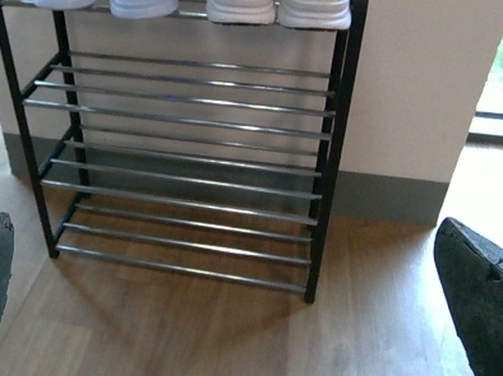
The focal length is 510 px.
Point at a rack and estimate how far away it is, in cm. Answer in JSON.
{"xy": [261, 142], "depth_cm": 99.1}
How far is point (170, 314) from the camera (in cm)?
86.9
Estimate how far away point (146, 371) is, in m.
0.785
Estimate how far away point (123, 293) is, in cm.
90.5
